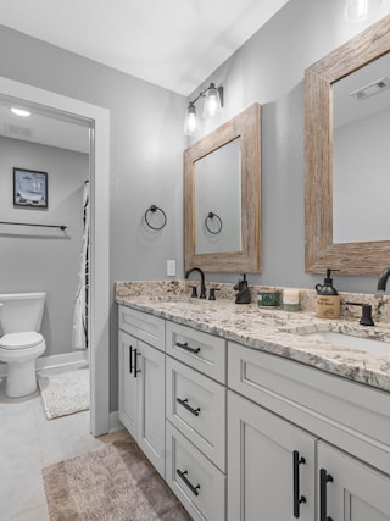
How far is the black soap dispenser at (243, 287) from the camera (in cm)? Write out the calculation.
Edges: (243, 273), (245, 304)
Actual size ≈ 17.3 cm
Size in pixels = √((245 - 243)² + (304 - 273)²) = 31 px
Focal length ≈ 300 px
Distance from the camera = focal length × actual size / size in pixels = 300 × 17.3 / 31 = 167.4 cm
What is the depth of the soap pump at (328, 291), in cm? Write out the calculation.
Edges: (327, 268), (328, 319)
Actual size ≈ 20.7 cm
Size in pixels = √((328 - 327)² + (319 - 268)²) = 51 px
Distance from the camera = focal length × actual size / size in pixels = 300 × 20.7 / 51 = 121.8 cm
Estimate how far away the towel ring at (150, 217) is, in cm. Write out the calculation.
Edges: (155, 204), (155, 231)
Actual size ≈ 19.1 cm
Size in pixels = 231 - 204 = 27 px
Distance from the camera = focal length × actual size / size in pixels = 300 × 19.1 / 27 = 212.2 cm
